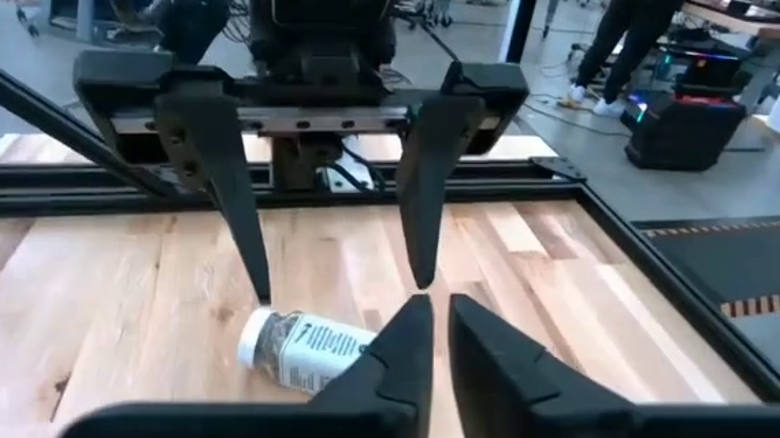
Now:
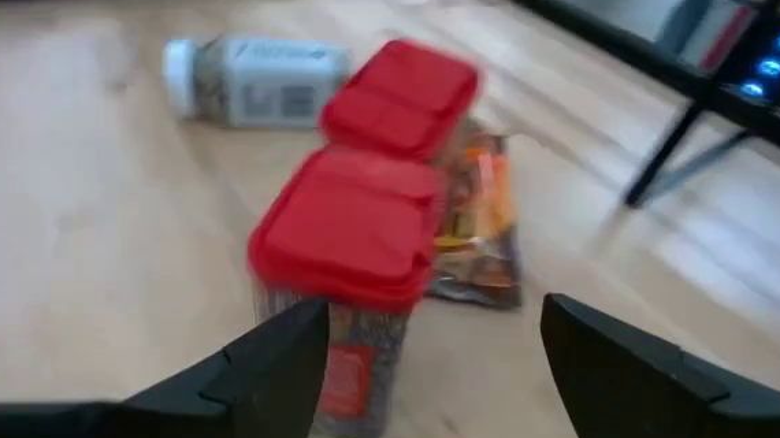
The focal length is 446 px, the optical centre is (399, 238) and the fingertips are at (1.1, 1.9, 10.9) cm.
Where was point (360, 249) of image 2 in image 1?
out of view
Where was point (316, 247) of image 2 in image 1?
out of view
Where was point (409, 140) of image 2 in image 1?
out of view
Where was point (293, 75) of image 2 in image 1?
[326, 369]
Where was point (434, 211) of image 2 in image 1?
out of view
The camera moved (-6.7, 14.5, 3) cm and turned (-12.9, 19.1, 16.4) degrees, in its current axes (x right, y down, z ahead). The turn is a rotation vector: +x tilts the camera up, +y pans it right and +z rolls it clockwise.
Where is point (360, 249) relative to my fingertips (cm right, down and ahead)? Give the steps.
Same point in image 1: out of view, so can't triangulate
Estimated depth ≈ 12.0 cm
Right of the camera = (x - centre x) × depth / focal length = (360 - 399) × 12.0 / 446 = -1.0 cm
Down from the camera = (y - centre y) × depth / focal length = (249 - 238) × 12.0 / 446 = 0.3 cm
From the fingertips = (right, down, depth) - fingertips = (-1.0, 0.3, 12.0) - (1.1, 1.9, 10.9) = (-2.1, -1.6, 1.1) cm
Between the fingers? no
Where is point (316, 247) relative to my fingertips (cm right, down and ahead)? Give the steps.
Same point in image 1: out of view, so can't triangulate
Estimated depth ≈ 11.9 cm
Right of the camera = (x - centre x) × depth / focal length = (316 - 399) × 11.9 / 446 = -2.2 cm
Down from the camera = (y - centre y) × depth / focal length = (247 - 238) × 11.9 / 446 = 0.2 cm
From the fingertips = (right, down, depth) - fingertips = (-2.2, 0.2, 11.9) - (1.1, 1.9, 10.9) = (-3.3, -1.7, 1.0) cm
Between the fingers? maybe
